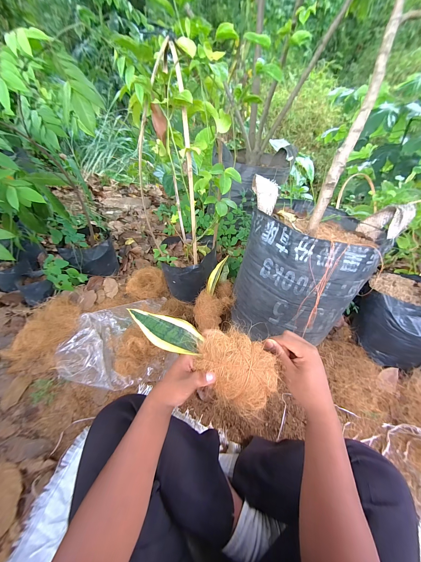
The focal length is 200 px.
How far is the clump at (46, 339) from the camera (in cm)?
70.9
